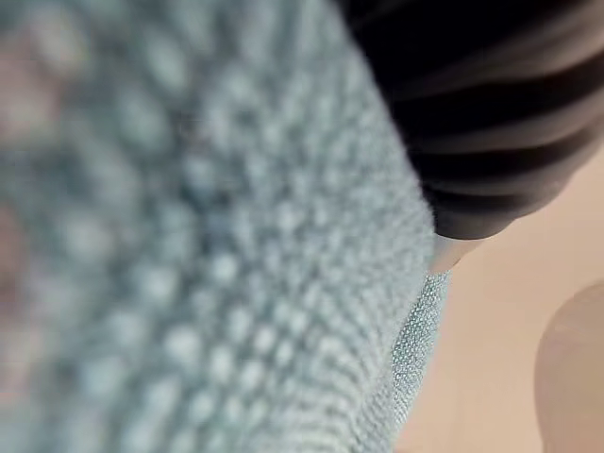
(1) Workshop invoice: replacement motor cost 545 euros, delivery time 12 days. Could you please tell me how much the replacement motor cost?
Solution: The replacement motor cost 545 euros.
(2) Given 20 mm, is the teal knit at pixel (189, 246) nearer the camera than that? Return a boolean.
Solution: false
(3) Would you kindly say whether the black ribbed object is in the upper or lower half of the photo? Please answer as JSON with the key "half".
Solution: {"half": "upper"}
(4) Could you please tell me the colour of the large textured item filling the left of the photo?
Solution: It is a muted teal blue.
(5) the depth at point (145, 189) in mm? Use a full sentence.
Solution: The camera sees point (145, 189) at a depth of 34 mm.
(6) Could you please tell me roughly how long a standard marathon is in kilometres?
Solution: A standard marathon is about 42.2 kilometres long.
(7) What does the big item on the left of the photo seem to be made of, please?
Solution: Woven or knitted fabric
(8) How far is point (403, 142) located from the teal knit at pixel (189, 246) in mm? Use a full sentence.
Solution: Measured point to point, point (403, 142) and the teal knit at pixel (189, 246) are 48 mm apart.
